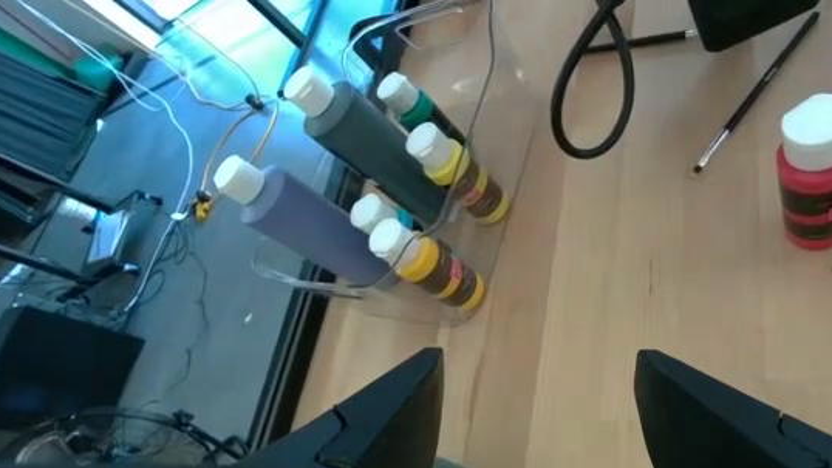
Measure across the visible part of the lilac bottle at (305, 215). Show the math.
True size: about 4.6 cm
Opposite edges: (288, 246), (318, 194)
Size in the image = sqrt((318 - 288)^2 + (246 - 194)^2) = 60 px
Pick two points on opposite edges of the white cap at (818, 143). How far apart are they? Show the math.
True size: about 3.3 cm
Opposite edges: (818, 94), (818, 170)
Size in the image = 170 - 94 = 76 px
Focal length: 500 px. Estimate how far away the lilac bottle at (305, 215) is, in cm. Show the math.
Distance = focal length * true size / size in the image = 500 * 4.6 / 60 = 38.3 cm
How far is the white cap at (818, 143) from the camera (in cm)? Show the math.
Distance = focal length * true size / size in the image = 500 * 3.3 / 76 = 21.7 cm
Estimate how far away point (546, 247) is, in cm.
38.7
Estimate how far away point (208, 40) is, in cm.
357.8
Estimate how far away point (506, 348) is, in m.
0.368
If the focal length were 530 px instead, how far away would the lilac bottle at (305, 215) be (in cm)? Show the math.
Distance = focal length * true size / size in the image = 530 * 4.6 / 60 = 40.6 cm
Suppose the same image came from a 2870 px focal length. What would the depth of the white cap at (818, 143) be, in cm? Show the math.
Distance = focal length * true size / size in the image = 2870 * 3.3 / 76 = 124.6 cm
